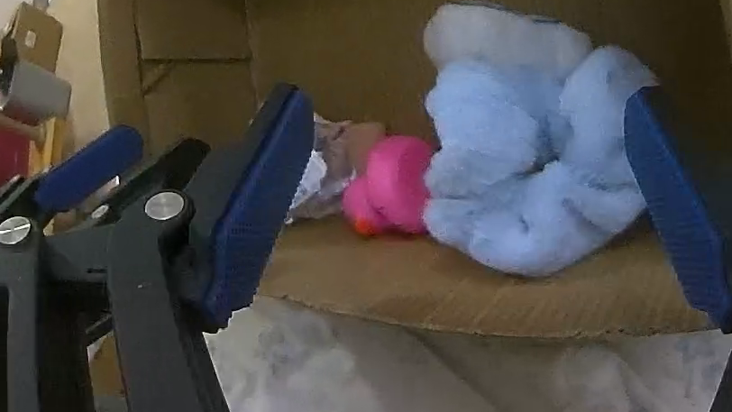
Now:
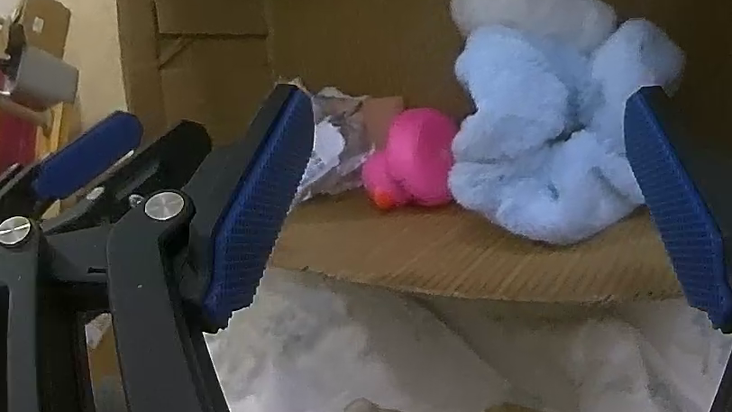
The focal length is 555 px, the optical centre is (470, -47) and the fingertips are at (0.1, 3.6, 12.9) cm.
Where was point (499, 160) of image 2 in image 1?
[468, 196]
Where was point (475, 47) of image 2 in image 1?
[444, 82]
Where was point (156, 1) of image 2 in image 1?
[139, 27]
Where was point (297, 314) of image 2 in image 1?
[284, 336]
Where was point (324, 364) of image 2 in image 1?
[312, 386]
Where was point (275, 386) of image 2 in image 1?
[265, 406]
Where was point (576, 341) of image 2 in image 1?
[557, 368]
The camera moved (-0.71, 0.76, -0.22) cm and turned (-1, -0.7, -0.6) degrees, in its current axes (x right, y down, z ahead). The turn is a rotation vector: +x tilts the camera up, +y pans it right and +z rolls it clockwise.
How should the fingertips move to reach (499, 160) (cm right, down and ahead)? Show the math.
In image 1: (468, 196)
Lens distortion: too large to triangulate
Depth: about 16.6 cm
Right of the camera: about 0.9 cm
Down from the camera: about 6.5 cm
From the fingertips = (right, down, depth) - fingertips = (0.9, 6.5, 16.6) - (0.1, 3.6, 12.9) = (0.8, 2.9, 3.7) cm
Between the fingers? no
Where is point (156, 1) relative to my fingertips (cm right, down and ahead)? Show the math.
In image 1: (139, 27)
Lens distortion: too large to triangulate
Depth: about 26.5 cm
Right of the camera: about -17.0 cm
Down from the camera: about 2.6 cm
From the fingertips = (right, down, depth) - fingertips = (-17.0, 2.6, 26.5) - (0.1, 3.6, 12.9) = (-17.1, -1.0, 13.6) cm
Between the fingers? no
